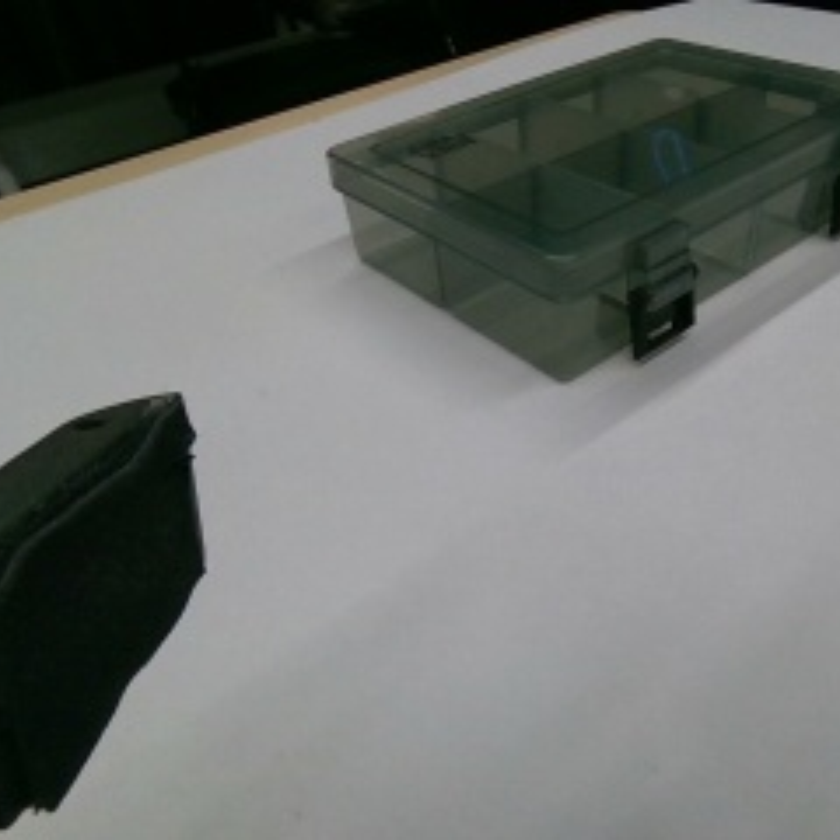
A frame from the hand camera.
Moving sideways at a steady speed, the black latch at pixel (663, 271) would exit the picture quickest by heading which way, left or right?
Right
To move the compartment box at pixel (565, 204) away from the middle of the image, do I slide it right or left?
Right
